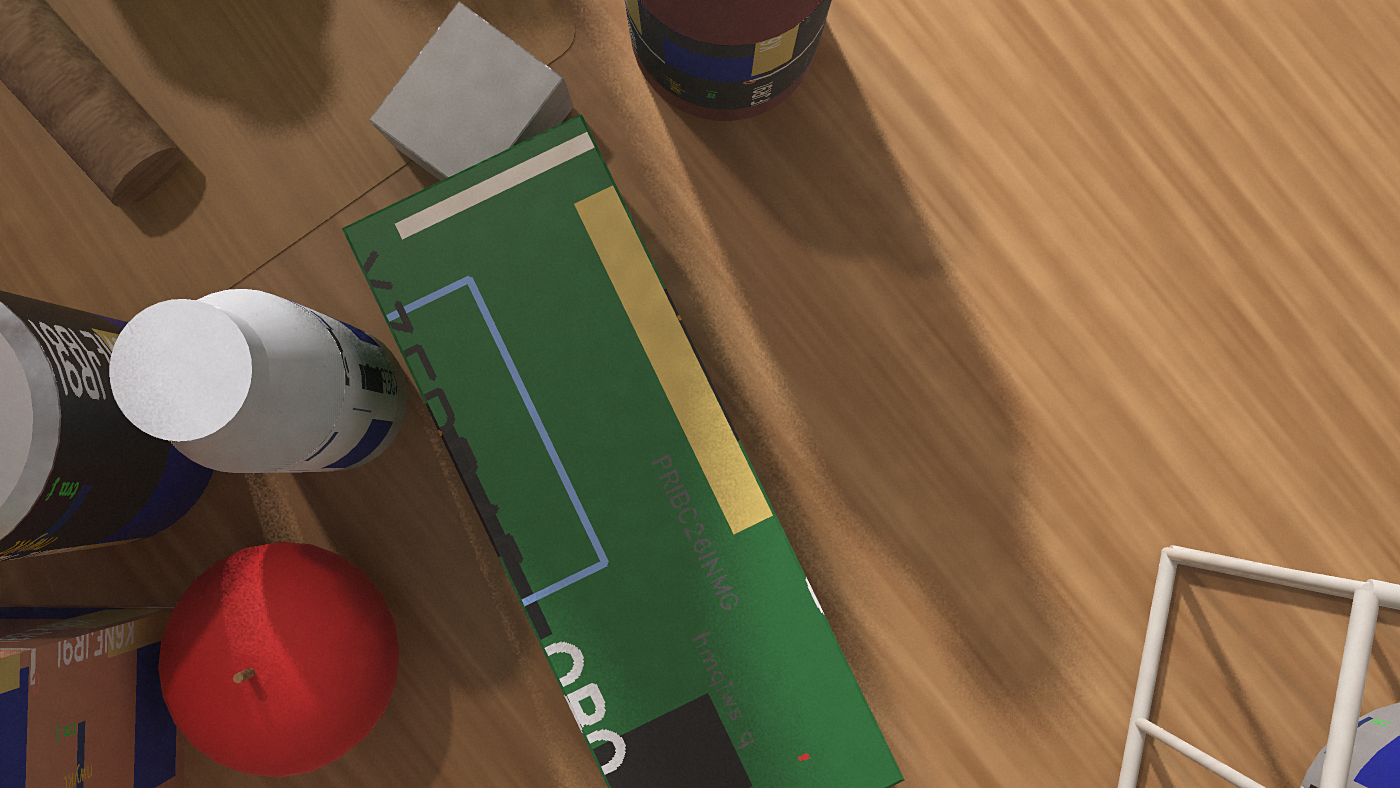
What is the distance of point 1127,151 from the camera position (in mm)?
456

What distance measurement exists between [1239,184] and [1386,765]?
6.76 inches

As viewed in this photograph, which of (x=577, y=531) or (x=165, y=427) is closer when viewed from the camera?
(x=165, y=427)

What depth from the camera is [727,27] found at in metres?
0.359

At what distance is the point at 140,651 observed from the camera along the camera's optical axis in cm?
41.1

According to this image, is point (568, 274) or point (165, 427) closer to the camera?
point (165, 427)

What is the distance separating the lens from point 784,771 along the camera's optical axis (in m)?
0.376

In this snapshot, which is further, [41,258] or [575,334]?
[41,258]

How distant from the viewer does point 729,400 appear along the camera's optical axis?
45.2 cm

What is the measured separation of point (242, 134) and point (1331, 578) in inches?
12.79

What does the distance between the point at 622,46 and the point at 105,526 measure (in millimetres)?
202

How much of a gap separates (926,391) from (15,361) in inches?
9.82

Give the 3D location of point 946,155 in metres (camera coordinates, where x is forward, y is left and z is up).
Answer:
(0.456, -0.074, 0.072)

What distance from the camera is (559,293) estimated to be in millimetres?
381

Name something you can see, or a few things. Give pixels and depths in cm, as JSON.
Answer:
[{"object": "block", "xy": [469, 97], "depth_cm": 42.1}, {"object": "box", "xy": [614, 479], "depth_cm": 37.9}]

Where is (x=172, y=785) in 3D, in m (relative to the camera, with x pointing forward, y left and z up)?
(0.437, 0.152, -0.113)

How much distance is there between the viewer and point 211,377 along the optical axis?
1.042 ft

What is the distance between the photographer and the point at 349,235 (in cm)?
38.2
